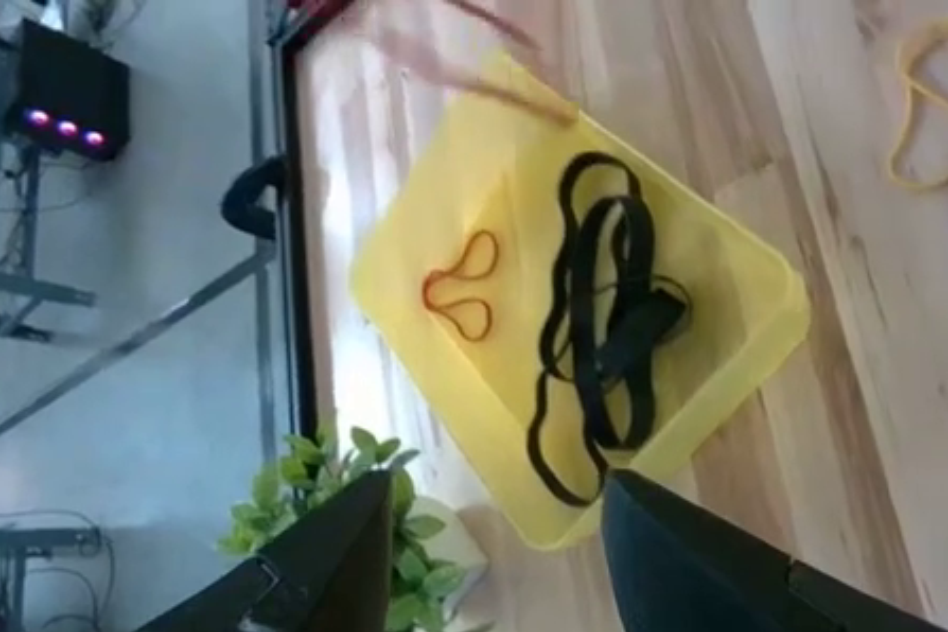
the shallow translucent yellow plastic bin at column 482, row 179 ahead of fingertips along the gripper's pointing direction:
0.407 metres.
